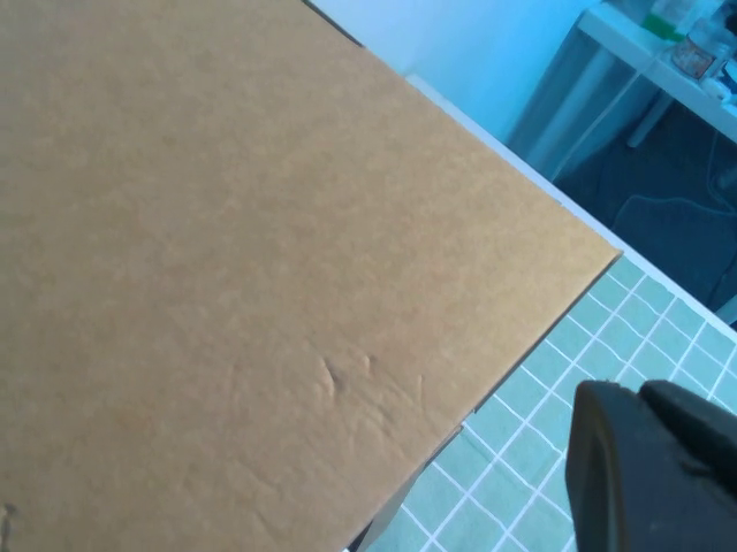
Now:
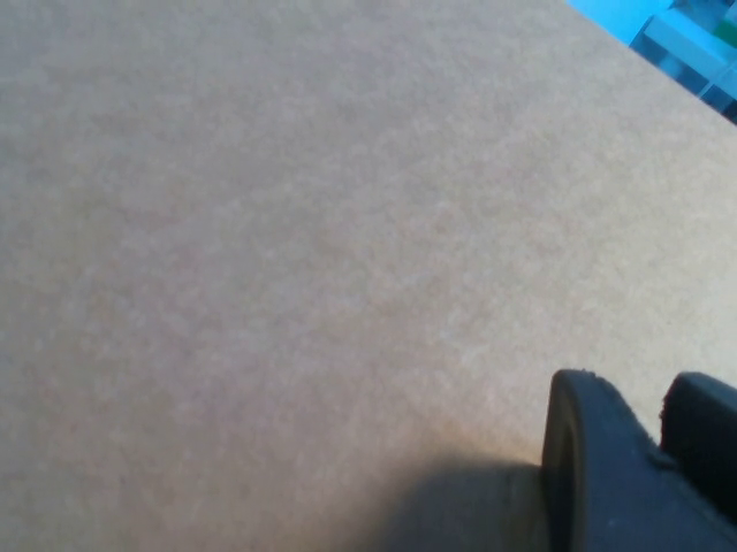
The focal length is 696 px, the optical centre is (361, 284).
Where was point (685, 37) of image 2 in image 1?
[614, 30]
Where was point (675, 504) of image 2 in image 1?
on the gripper
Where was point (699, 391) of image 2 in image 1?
on the gripper
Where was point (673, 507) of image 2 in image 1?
on the gripper
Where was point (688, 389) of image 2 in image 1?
on the gripper
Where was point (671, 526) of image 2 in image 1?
on the gripper
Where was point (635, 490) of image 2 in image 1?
on the gripper
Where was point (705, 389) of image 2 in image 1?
on the gripper
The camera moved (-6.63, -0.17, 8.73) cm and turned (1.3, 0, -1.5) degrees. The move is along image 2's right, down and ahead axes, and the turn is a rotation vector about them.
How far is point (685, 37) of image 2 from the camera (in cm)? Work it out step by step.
Same point in image 1: (614, 30)
Lens distortion: small
Without the rotation = (614, 30) rotated by (-1.3, 0, 1.5) degrees = (618, 54)
Parallax in x = 618 - 685 = -67 px
Pixels from centre = 618 - 361 = 257 px
Depth = (focal length × move right - pixels from centre × move ahead) / parallax = (696 × (-6.63) - 257 × 8.73) / (-67) = (-4614.48 - 2243.61) / (-67) = -6858.09 / (-67) = 102.4 cm
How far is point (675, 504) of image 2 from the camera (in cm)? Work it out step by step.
Same point in image 1: it moves with the camera, so can't triangulate
Depth ≈ 6.6 cm
